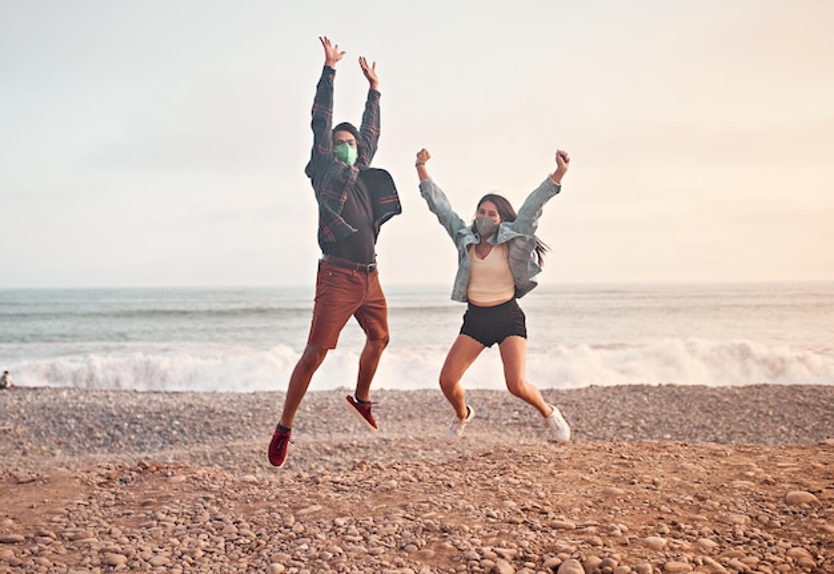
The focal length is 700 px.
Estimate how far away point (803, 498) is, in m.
5.60
